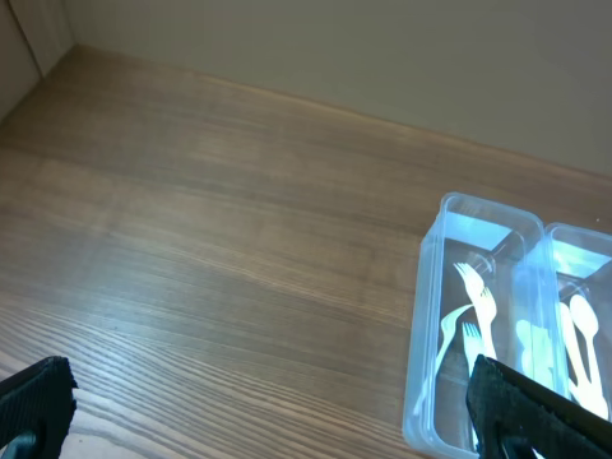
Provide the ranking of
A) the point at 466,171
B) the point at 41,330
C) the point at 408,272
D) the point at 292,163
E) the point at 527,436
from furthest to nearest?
the point at 466,171 > the point at 292,163 > the point at 408,272 > the point at 41,330 > the point at 527,436

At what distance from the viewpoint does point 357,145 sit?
72.2 cm

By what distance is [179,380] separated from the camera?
47.6 cm

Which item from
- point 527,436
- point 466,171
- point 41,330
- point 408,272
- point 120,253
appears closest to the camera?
point 527,436

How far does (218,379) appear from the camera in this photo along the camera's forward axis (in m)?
0.484

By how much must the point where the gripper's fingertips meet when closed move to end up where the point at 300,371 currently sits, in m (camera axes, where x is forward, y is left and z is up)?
(0.409, -0.001, -0.139)

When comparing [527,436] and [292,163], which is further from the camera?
[292,163]

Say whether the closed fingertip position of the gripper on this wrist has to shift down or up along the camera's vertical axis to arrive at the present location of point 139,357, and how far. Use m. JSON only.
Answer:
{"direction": "down", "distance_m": 0.120}

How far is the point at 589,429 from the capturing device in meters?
0.065

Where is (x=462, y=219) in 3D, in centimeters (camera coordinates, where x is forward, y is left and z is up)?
(59.2, -21.5, 1.3)

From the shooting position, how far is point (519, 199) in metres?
0.707

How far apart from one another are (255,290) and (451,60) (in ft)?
1.496

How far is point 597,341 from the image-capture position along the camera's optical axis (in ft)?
1.910

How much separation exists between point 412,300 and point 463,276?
0.090m

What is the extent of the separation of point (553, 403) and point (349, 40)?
66.7cm

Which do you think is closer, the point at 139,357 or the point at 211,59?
the point at 139,357

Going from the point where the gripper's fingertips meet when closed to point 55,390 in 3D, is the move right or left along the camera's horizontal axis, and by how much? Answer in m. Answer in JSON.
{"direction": "left", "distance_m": 0.045}

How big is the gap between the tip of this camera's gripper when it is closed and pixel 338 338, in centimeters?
45.4

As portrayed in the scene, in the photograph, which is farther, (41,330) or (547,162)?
(547,162)

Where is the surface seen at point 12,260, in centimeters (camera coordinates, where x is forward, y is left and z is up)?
(52.0, 39.3, -4.2)

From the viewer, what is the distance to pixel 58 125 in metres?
0.655

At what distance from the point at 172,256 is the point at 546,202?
605 millimetres

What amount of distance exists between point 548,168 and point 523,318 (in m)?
0.311

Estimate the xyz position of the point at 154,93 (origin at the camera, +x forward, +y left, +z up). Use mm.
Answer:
(726, 273, 245)

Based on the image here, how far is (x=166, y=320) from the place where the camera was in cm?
51.1

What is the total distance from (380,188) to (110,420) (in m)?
0.497

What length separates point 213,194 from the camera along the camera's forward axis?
62.4 centimetres
